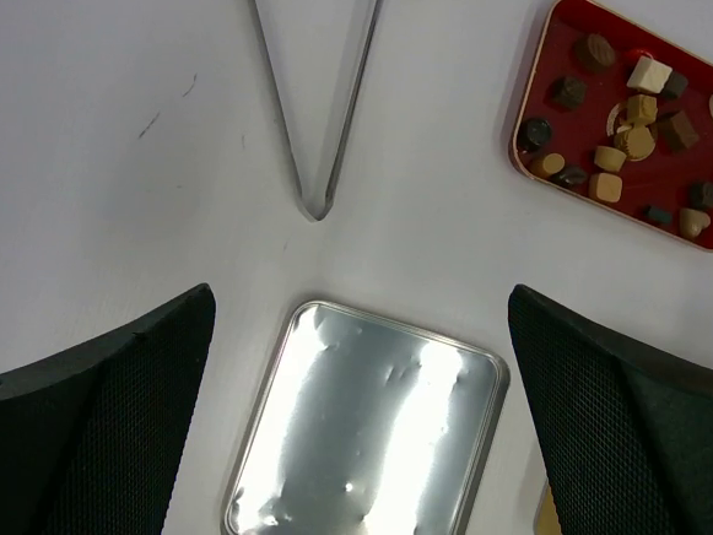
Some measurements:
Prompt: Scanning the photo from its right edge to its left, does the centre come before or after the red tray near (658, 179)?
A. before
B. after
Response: B. after

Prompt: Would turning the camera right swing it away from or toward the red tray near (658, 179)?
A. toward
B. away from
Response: A. toward

